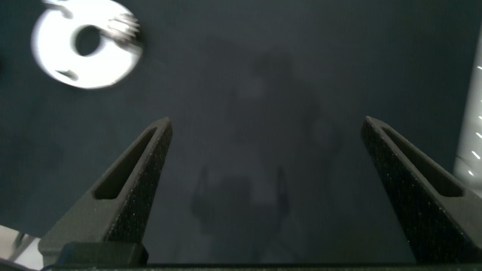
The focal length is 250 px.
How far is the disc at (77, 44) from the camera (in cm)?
35.5
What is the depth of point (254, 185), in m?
0.346
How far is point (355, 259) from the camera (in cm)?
34.3
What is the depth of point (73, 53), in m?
0.344
